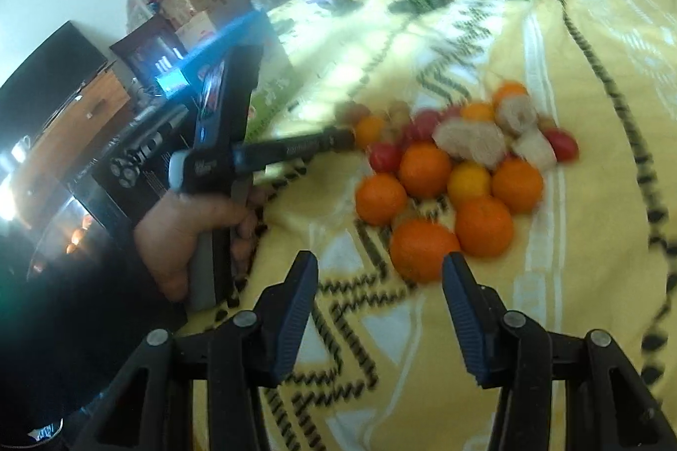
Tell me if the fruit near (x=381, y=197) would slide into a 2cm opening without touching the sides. no
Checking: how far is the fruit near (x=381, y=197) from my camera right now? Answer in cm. 23.0
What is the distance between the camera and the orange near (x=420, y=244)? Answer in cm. 18.5
